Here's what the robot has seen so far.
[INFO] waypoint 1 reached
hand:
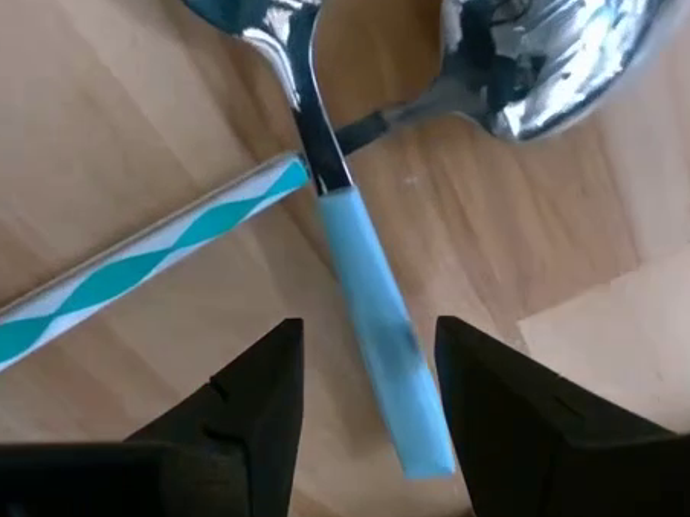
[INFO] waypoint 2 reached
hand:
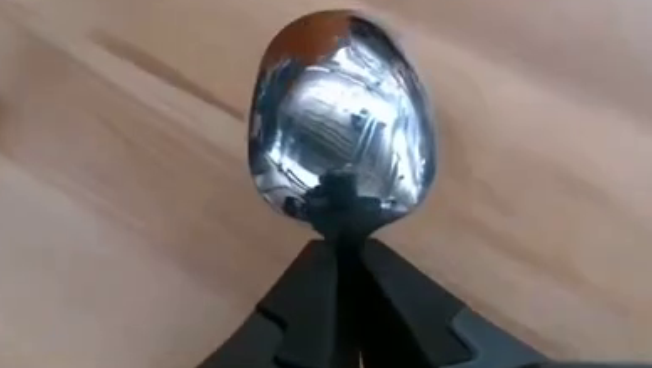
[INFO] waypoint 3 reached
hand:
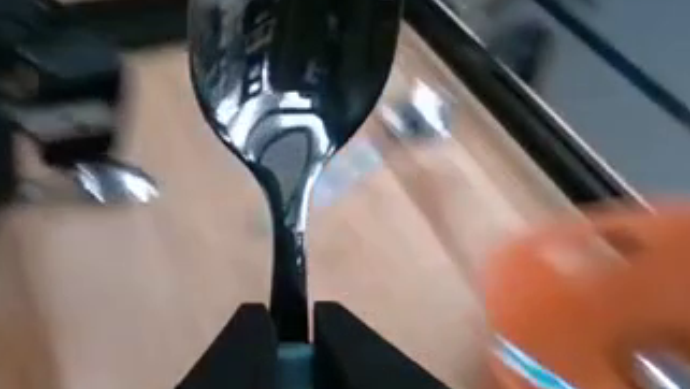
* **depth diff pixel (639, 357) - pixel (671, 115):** -173.1 cm
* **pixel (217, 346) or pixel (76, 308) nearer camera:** Pixel (217, 346)
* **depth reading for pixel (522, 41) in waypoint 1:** 8.5 cm
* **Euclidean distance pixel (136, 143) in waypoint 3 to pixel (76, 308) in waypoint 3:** 14.2 cm
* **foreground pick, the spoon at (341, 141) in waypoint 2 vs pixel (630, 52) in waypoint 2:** The spoon at (341, 141) in waypoint 2
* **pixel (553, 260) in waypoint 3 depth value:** 34.2 cm
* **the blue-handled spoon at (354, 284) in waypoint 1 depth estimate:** 10.8 cm
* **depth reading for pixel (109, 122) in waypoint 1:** 9.1 cm
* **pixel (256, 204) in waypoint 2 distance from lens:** 15.3 cm
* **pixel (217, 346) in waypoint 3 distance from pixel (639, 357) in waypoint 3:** 33.6 cm
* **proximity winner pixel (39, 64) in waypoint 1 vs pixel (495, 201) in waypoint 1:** Pixel (39, 64) in waypoint 1
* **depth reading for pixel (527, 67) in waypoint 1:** 8.8 cm
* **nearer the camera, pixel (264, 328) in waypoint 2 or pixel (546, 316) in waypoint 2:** Pixel (264, 328) in waypoint 2
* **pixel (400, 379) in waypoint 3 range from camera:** 7.9 cm
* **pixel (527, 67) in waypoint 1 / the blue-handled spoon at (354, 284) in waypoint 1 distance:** 5.4 cm
